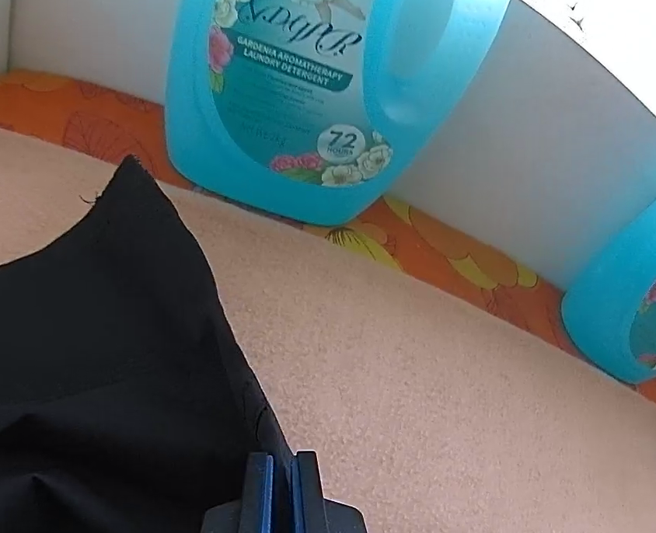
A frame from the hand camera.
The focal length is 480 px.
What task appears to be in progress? The gripper appears to be handling a piece of fabric, perhaps to fold or move it.
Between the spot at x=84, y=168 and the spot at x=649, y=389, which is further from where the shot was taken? The spot at x=649, y=389
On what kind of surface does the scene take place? A beige, textured surface.
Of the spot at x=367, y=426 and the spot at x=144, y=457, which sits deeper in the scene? The spot at x=367, y=426
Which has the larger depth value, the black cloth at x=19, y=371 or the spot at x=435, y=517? The spot at x=435, y=517
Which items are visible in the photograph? A black cloth, two blue bottles, an orange patterned covering and the jaws of a gripper are visible.
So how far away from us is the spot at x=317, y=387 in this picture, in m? ~0.224 meters
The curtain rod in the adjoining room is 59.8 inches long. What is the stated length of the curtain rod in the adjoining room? The curtain rod is stated to be 59.8 inches long.
